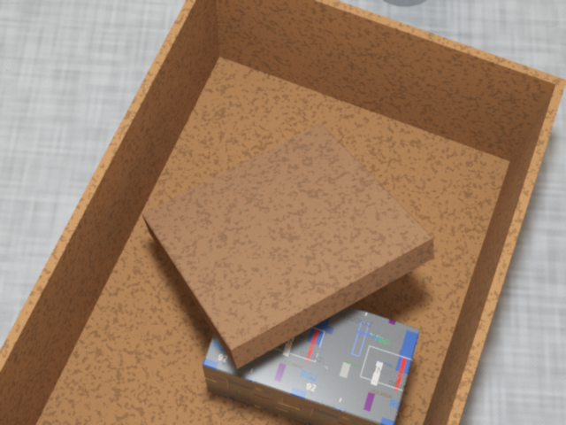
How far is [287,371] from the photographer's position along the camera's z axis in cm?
56.5

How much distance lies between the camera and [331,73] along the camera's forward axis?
2.305 feet

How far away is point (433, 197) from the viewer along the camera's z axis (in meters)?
0.701

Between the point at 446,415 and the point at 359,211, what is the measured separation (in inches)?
5.37

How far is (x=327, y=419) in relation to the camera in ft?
1.940

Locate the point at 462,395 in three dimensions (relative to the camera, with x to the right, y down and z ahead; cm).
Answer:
(10.3, 10.5, 52.5)

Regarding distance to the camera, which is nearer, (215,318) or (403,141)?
(215,318)

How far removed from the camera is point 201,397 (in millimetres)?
637

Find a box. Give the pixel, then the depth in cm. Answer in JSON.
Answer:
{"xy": [286, 242], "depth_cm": 57.1}

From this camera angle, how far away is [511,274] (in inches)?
26.87

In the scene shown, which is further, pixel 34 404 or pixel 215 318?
pixel 34 404

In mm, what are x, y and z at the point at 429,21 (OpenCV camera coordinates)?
(123, -161, 768)

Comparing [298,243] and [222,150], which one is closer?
[298,243]

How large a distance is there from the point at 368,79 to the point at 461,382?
0.259 metres

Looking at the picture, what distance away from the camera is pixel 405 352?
22.50 inches

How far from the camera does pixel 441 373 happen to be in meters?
0.637

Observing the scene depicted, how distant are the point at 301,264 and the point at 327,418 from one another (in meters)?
0.108

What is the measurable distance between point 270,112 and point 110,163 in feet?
0.608
